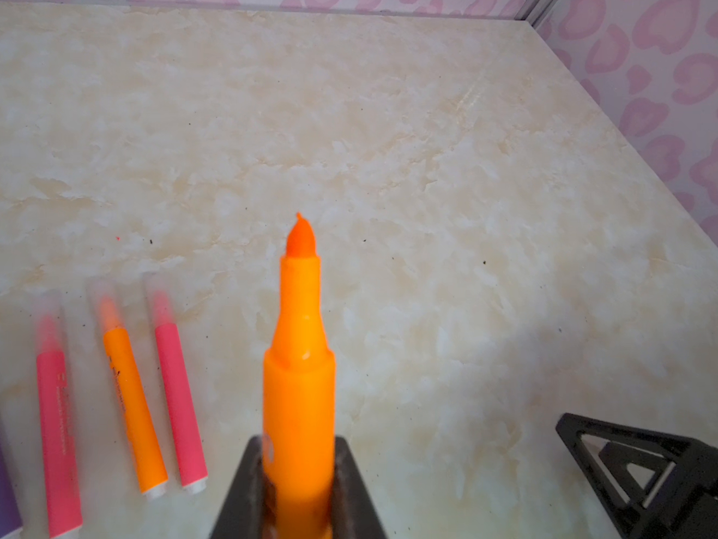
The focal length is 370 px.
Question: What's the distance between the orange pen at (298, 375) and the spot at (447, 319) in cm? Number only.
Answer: 28.7

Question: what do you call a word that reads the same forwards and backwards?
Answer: It's called a palindrome.

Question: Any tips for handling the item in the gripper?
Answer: Grip it by the barrel and keep the exposed tip from touching anything you don't want marked.

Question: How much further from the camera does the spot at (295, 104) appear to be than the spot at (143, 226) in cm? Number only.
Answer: 12.0

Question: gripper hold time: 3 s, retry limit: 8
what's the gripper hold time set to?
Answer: The gripper hold time is set to 3 s.

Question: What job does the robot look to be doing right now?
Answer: It looks to be handling markers, with one held in the gripper, though the exact goal isn't clear.

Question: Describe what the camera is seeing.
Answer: A gripper holds an uncapped orange marker upright over a cream marbled surface, with several capped markers lying on the left, a black frame-like part at the lower right and pink heart-patterned covering at the edges.

